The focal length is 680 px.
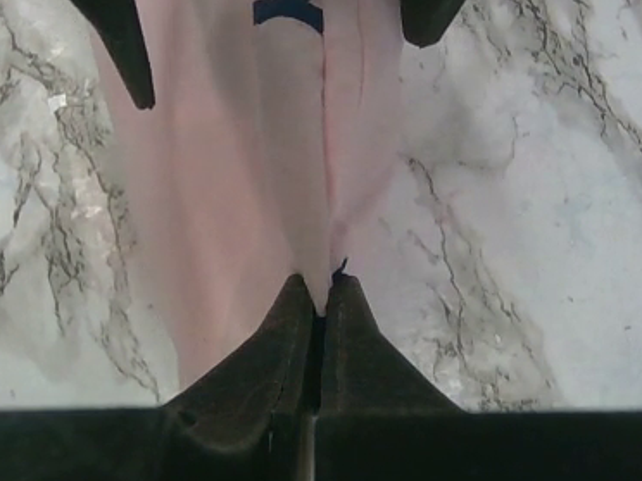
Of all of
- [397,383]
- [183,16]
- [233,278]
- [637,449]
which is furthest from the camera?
[183,16]

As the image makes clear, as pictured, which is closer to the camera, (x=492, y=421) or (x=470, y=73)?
(x=492, y=421)

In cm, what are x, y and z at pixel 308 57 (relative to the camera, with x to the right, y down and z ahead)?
(-0.3, -4.2, 15.2)

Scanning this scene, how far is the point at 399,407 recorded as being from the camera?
0.258 feet

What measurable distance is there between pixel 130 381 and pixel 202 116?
0.322 feet

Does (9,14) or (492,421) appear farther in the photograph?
(9,14)

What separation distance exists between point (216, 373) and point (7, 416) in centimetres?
5.9

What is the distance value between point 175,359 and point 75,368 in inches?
1.40

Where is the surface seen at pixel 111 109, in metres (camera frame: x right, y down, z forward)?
(-0.079, -0.049, 0.256)

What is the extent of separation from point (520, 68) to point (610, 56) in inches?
1.46

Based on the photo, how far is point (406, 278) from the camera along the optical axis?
0.251m

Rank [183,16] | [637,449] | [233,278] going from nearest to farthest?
1. [637,449]
2. [233,278]
3. [183,16]

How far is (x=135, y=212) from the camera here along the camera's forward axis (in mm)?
252

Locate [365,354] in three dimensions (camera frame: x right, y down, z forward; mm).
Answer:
(6, 16, 99)

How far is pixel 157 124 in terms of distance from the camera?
0.245 meters

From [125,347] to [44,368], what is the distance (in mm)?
29

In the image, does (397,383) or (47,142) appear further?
(47,142)

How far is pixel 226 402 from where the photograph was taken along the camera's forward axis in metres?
0.083

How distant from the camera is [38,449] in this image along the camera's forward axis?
0.034 meters

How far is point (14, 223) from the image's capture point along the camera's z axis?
252 millimetres

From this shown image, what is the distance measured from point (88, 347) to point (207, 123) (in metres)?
0.091

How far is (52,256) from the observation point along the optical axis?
25.1 cm

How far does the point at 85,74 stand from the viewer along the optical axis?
0.844ft
